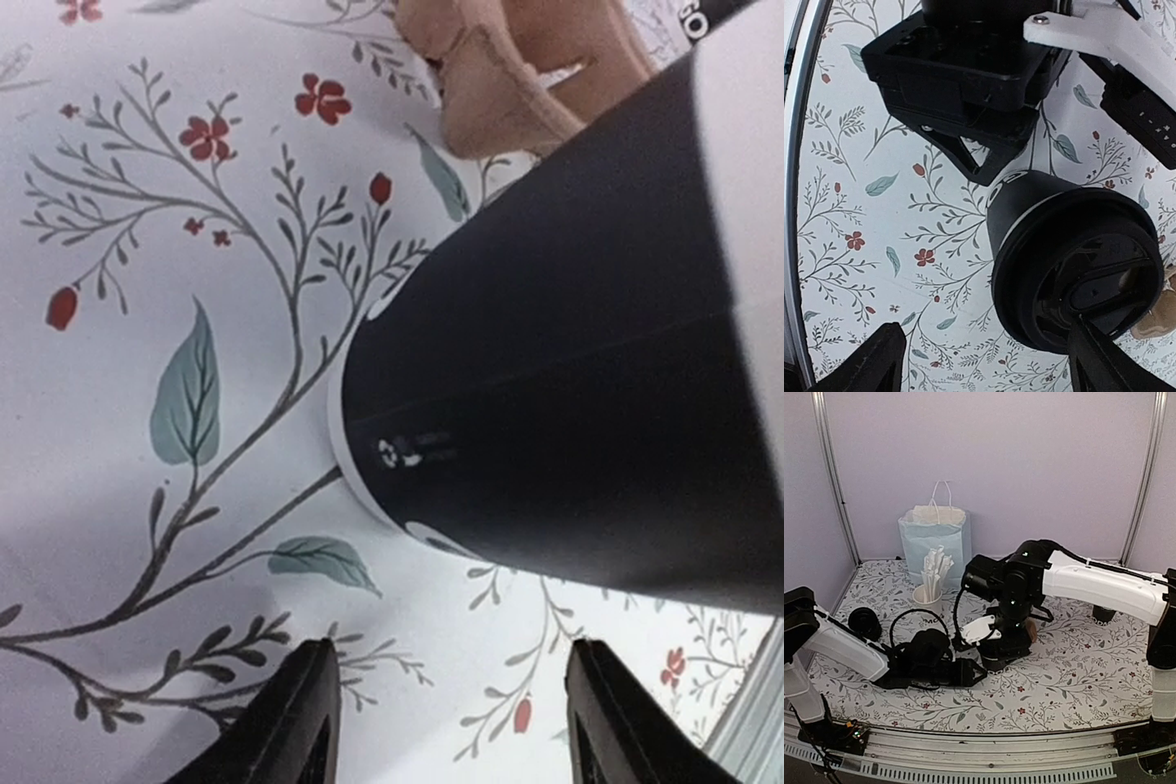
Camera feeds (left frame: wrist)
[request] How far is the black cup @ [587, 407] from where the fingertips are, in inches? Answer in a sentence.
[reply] Measured from the fingertips, the black cup @ [587, 407] is 2.5 inches away.
